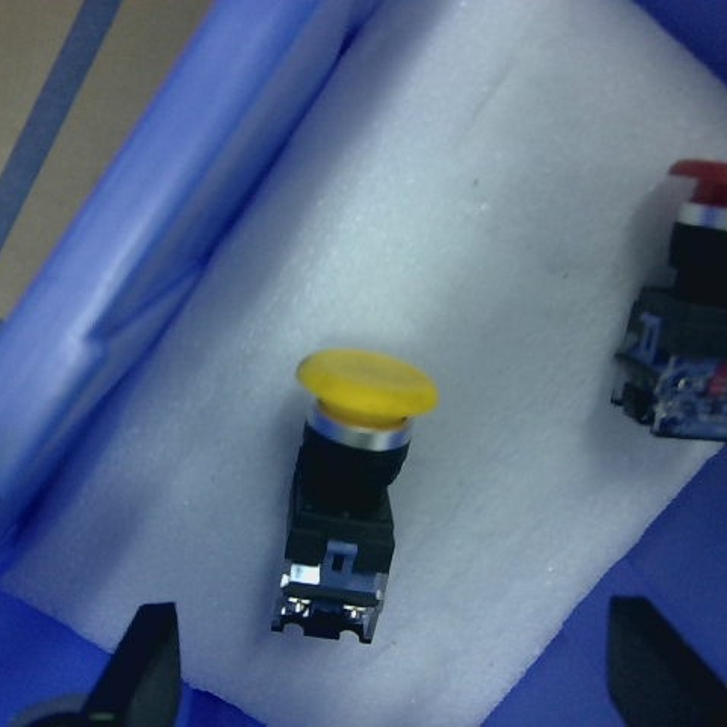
range to the yellow button from gripper tips = 5.3 cm.
range to the foam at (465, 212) from gripper tips = 11.3 cm.
